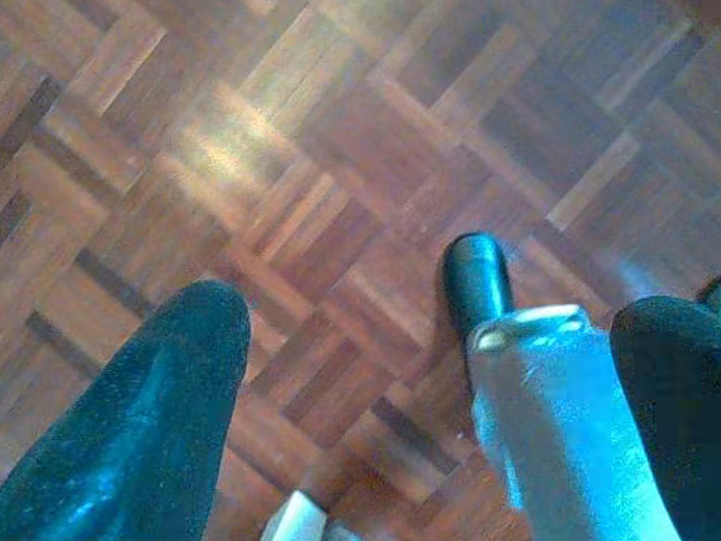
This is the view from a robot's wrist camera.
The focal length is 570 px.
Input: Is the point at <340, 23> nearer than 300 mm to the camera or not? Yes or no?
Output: no
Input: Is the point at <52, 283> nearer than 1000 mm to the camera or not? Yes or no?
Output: yes
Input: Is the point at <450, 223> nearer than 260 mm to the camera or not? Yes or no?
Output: no
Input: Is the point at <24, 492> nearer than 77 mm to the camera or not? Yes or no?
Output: yes
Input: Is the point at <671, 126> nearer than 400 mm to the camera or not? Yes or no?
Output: no
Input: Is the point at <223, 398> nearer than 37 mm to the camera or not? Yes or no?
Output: no
